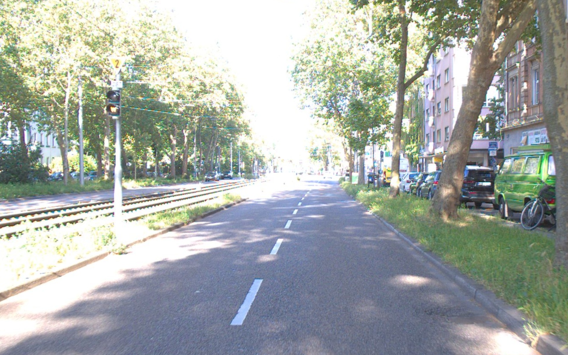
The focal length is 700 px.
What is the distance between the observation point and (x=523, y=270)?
864 cm

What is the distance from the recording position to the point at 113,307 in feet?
25.8

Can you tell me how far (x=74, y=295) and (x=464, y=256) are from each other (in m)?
5.80

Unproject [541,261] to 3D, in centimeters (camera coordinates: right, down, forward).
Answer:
(338, 105, 890)

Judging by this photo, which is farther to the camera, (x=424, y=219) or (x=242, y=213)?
(x=242, y=213)

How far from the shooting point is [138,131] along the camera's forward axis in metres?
75.5

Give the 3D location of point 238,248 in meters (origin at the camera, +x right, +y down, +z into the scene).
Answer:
(-0.89, 1.33, 13.81)

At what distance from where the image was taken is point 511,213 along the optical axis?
19603 millimetres

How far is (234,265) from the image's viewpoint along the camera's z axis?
11.4 meters

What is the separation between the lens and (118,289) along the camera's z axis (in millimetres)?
9075

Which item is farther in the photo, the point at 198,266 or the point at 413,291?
the point at 198,266

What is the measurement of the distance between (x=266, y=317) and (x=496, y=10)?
1301 cm

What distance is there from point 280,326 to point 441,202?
12.4m

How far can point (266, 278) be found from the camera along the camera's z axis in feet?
32.6

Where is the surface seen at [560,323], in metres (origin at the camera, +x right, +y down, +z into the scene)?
(2.53, 1.28, 6.21)

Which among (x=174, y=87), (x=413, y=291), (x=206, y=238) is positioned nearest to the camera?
(x=413, y=291)

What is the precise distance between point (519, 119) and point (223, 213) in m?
27.4

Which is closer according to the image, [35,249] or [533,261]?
[533,261]

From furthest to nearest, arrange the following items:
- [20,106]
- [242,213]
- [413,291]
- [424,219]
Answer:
[20,106]
[242,213]
[424,219]
[413,291]

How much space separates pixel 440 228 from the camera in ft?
49.1

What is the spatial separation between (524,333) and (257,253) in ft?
22.8

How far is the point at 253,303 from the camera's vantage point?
810 centimetres

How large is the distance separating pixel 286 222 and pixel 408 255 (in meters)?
8.15
